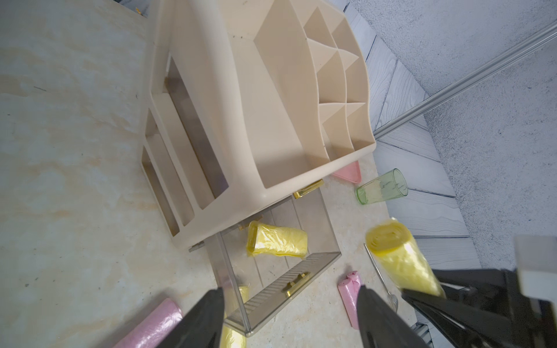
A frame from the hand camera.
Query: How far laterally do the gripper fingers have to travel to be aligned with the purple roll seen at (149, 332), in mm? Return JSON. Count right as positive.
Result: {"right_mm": -165}
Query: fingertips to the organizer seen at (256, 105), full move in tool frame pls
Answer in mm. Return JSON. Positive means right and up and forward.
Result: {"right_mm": -25, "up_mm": 68, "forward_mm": 121}
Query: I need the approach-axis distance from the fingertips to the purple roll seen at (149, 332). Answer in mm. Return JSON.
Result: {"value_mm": 72}
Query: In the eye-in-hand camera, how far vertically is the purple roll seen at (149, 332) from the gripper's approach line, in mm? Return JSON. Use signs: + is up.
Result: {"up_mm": -169}
